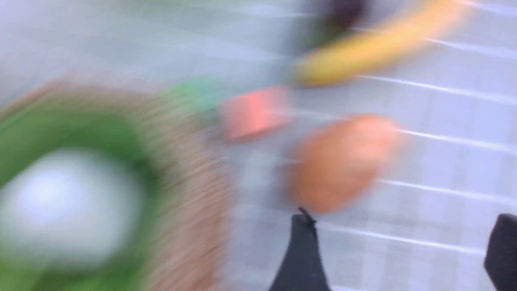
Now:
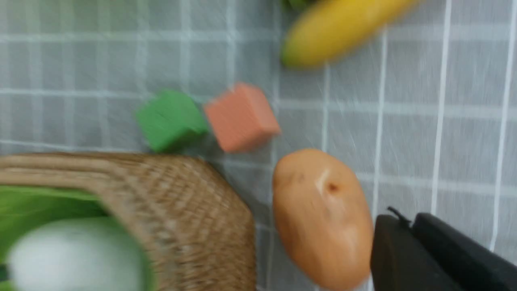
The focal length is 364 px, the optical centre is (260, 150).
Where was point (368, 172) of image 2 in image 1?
hidden
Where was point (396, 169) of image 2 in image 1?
hidden
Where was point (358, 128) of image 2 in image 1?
hidden
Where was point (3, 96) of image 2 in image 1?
out of view
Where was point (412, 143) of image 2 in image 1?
hidden
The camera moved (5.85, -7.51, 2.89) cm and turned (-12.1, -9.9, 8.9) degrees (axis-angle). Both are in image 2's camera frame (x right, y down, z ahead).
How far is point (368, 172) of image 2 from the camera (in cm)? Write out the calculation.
Match in image 1: hidden, so can't triangulate
Depth by eye ≈ 27.5 cm
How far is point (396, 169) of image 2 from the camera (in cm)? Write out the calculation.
Match in image 1: hidden, so can't triangulate
Depth by eye ≈ 27.0 cm
